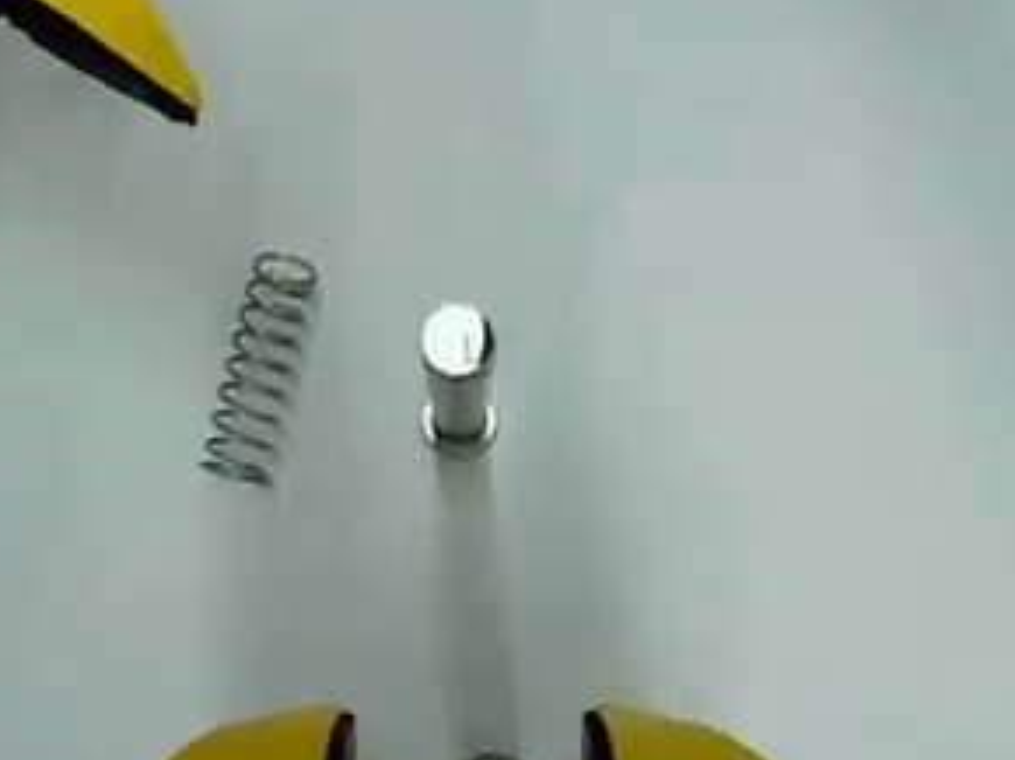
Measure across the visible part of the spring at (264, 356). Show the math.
Real size ≈ 5.7 cm
Opposite edges: (236, 481), (289, 253)
Apparent size = √((289 - 236)² + (481 - 253)²) = 234 px
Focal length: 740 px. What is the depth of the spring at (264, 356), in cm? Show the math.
Depth = focal length · real size / apparent size = 740 · 5.7 / 234 = 18.0 cm
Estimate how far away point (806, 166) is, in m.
0.181
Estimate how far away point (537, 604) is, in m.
0.154
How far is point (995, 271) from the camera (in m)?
0.173
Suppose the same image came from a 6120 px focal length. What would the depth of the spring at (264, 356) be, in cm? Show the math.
Depth = focal length · real size / apparent size = 6120 · 5.7 / 234 = 149.1 cm
